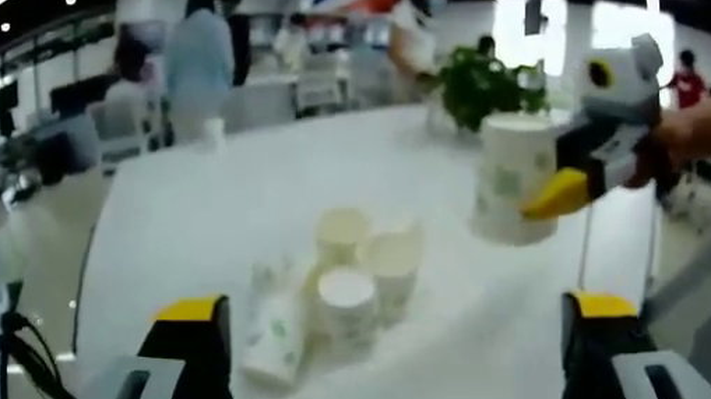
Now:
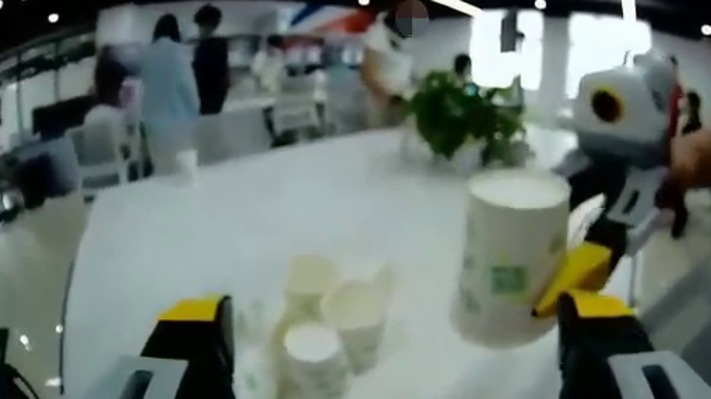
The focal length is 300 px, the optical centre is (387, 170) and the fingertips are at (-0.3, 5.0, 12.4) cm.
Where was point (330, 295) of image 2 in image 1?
[363, 244]
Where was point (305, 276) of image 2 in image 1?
[337, 228]
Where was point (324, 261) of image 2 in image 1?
[356, 214]
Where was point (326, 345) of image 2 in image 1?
[360, 290]
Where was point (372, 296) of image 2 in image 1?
[404, 250]
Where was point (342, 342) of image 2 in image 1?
[377, 288]
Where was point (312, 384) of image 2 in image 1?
[342, 332]
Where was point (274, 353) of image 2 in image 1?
[306, 299]
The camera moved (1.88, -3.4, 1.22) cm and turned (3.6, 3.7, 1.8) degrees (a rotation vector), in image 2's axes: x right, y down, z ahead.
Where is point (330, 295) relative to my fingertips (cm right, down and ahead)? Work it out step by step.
Same point in image 1: (363, 244)
Lens distortion: too large to triangulate
Depth ≈ 30.1 cm
Right of the camera ≈ -6.2 cm
Down from the camera ≈ 13.5 cm
From the fingertips = (right, down, depth) − fingertips = (-6.2, 13.5, 30.1) − (-0.3, 5.0, 12.4) = (-5.9, 8.5, 17.7) cm
Would the fingertips close on that exact spot? no
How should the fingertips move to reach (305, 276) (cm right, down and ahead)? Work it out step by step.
Same point in image 1: (337, 228)
Lens distortion: too large to triangulate
Depth ≈ 32.9 cm
Right of the camera ≈ -9.7 cm
Down from the camera ≈ 12.6 cm
From the fingertips = (right, down, depth) − fingertips = (-9.7, 12.6, 32.9) − (-0.3, 5.0, 12.4) = (-9.4, 7.6, 20.5) cm
Would the fingertips close on that exact spot? no
